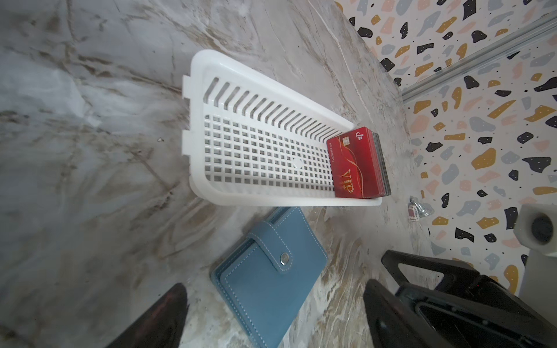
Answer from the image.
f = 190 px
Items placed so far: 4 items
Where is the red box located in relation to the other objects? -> The red box is in the white container, at one end of it.
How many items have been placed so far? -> So far, 4 items have been placed.
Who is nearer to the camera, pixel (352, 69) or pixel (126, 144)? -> Pixel (126, 144).
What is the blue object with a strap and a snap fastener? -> A wallet or small snap-closed case
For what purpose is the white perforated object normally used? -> Holding and organising small items
